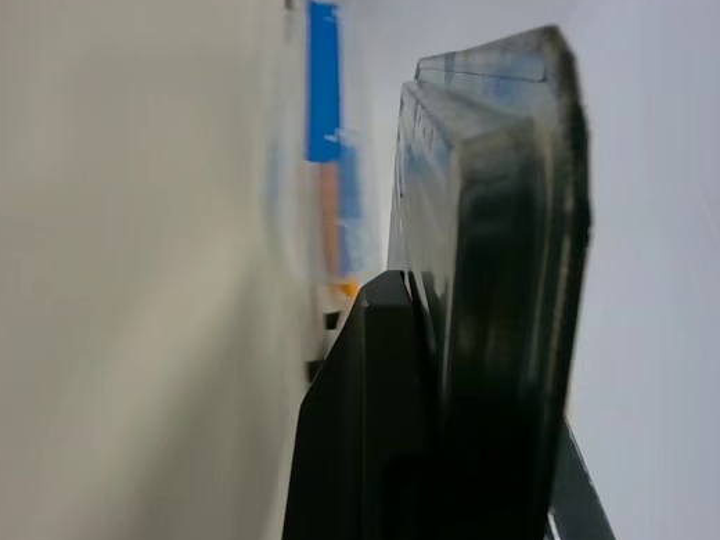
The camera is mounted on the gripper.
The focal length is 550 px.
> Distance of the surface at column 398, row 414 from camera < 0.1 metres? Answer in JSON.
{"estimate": true}
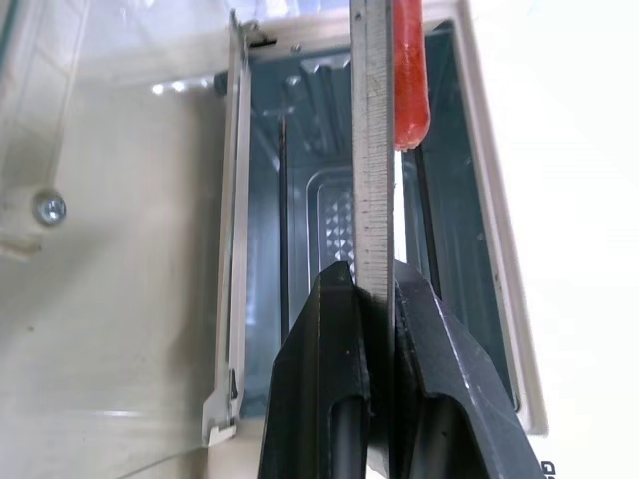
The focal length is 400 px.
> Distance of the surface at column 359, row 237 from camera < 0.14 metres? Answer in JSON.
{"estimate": true}
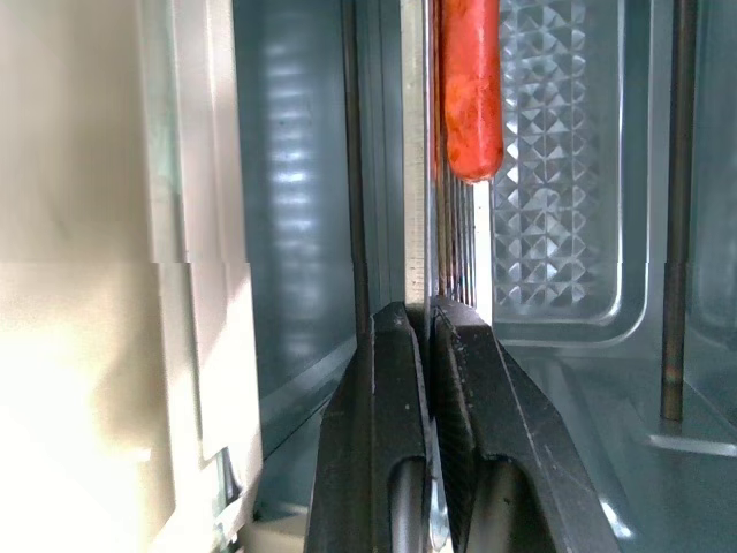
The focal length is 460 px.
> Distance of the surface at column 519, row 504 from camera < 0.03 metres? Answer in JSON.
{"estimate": false}
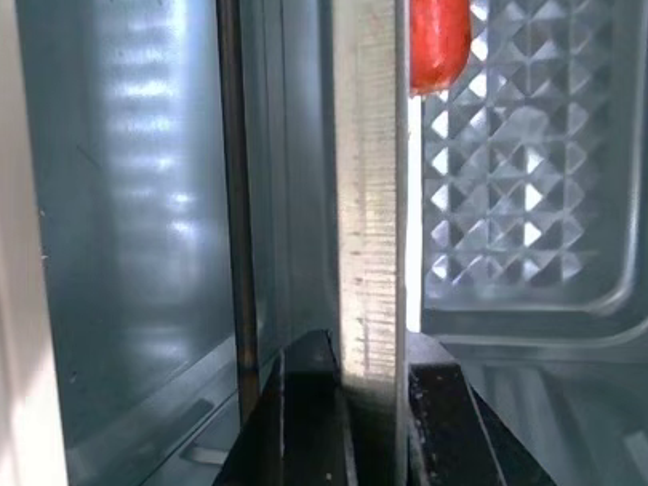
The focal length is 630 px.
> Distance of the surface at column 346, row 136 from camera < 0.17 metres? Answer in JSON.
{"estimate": true}
